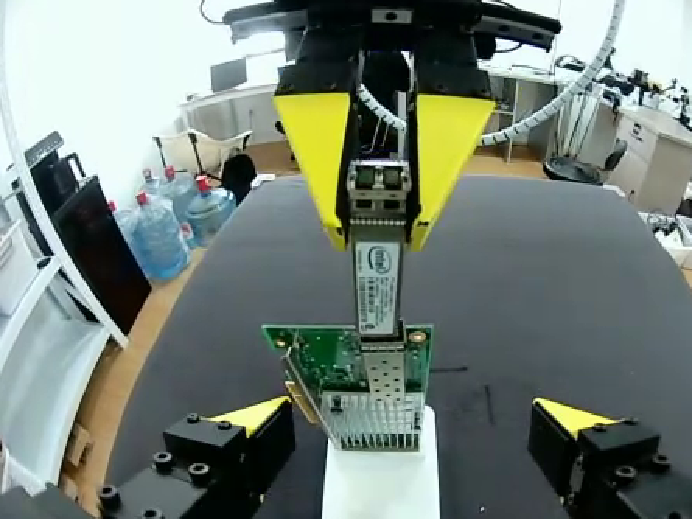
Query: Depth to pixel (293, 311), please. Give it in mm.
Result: approximately 332 mm
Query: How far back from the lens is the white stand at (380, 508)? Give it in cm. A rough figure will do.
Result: approximately 17 cm
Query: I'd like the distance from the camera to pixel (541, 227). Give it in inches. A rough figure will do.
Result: approximately 15 in
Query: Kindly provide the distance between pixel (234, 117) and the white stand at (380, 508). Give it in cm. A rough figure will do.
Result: approximately 340 cm
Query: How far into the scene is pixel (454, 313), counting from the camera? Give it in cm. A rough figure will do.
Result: approximately 30 cm
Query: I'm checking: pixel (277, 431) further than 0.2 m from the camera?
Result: no
